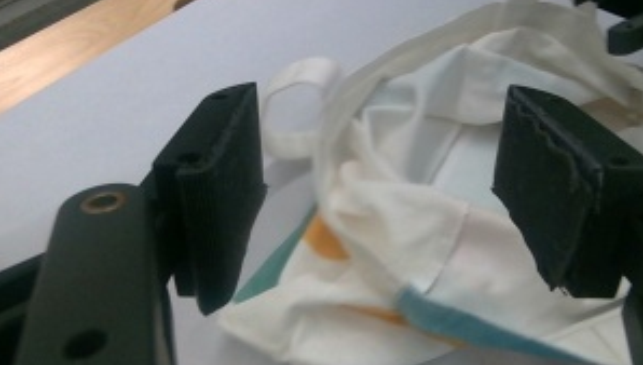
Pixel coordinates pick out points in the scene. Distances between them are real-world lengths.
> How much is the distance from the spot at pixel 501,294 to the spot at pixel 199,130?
19.2 cm
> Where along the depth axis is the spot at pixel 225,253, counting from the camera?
8.7 cm
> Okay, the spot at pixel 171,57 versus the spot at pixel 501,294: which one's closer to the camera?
the spot at pixel 501,294
